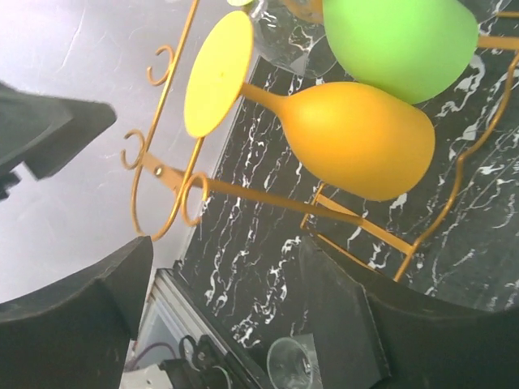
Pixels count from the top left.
> I need the distance from the fingertips to the gold rack at <178, 178>. In metres, please.
0.101 m
